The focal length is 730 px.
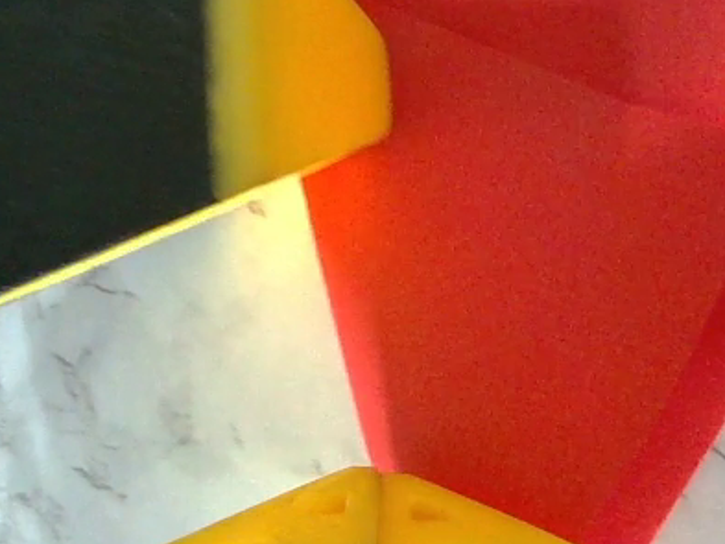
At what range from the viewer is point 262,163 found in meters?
0.074

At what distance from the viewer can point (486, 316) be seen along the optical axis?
9.6cm

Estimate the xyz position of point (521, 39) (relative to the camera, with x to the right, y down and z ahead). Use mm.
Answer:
(21, -30, 92)

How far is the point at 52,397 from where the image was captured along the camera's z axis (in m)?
0.159

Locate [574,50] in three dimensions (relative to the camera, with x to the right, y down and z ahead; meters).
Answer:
(0.026, -0.028, 0.088)

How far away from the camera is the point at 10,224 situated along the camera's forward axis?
0.064 metres

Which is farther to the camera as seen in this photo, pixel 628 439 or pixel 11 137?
pixel 628 439

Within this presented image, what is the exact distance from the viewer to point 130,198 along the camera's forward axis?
67mm

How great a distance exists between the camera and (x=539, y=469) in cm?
9.3

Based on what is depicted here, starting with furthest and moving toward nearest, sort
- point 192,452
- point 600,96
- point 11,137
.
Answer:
point 192,452
point 600,96
point 11,137

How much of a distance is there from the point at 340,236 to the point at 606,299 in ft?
0.134

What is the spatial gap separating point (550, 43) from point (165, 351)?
0.088 m

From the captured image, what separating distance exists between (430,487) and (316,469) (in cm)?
3.5

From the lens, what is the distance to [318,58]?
0.272 ft

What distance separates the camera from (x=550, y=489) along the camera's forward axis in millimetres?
92

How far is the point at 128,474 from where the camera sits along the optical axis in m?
0.145

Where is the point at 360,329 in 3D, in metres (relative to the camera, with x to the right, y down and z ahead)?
(0.000, 0.008, 0.109)

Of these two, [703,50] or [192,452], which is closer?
[703,50]

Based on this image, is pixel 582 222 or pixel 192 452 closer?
pixel 582 222

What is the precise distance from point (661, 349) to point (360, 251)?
0.144 feet

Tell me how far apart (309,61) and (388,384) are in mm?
48

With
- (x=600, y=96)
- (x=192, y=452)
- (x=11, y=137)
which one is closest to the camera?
(x=11, y=137)

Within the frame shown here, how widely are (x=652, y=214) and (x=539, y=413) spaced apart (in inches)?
1.13
